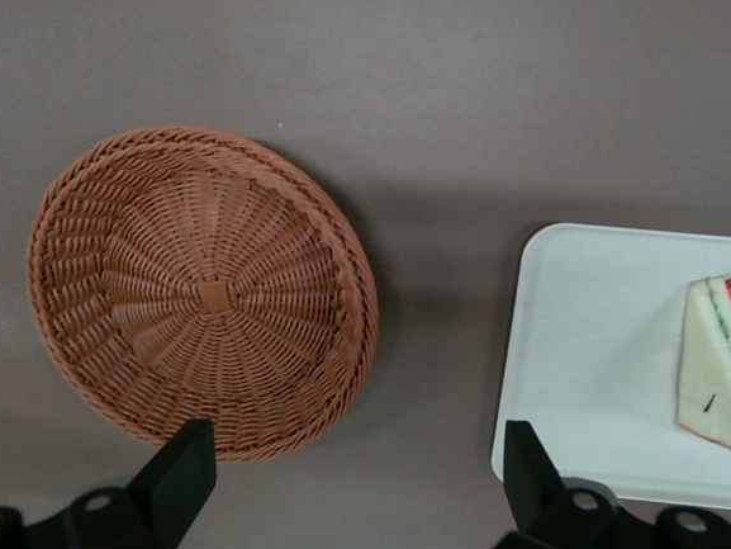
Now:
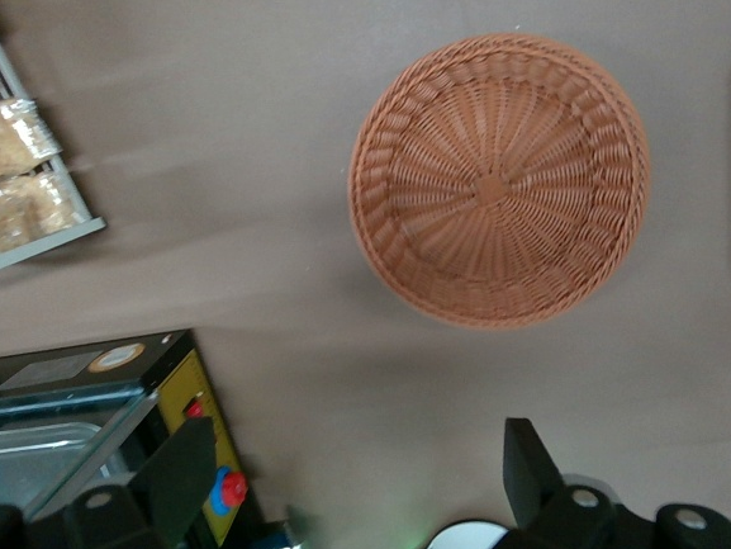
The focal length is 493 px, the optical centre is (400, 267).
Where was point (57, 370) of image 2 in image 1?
out of view
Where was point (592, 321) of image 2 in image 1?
[321, 467]
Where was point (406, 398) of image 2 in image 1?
hidden
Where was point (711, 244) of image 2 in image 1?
[461, 420]
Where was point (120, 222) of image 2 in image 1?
out of view
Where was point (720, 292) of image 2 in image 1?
[464, 472]
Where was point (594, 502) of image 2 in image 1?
on the gripper
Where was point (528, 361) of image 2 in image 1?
[246, 492]
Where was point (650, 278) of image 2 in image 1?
[391, 438]
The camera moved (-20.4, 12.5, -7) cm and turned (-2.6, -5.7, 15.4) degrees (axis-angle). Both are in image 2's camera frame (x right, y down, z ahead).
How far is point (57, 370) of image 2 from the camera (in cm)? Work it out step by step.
In image 1: out of view, so can't triangulate
Depth by eye ≈ 57.6 cm
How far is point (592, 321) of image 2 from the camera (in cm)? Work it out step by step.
In image 1: (321, 467)
Lens distortion: small
Corrected for the turn = (321, 467) rotated by (2.6, 5.7, -15.4) degrees = (423, 448)
Parallax in x = 423 - 592 = -169 px
Pixels from centre = 423 - 400 = 23 px
Depth = (focal length × move right - pixels from centre × move ahead) / parallax = (493 × (-20.4) - 23 × (-7)) / (-169) = (-10057.2 - (-161)) / (-169) = -9896.2 / (-169) = 58.6 cm
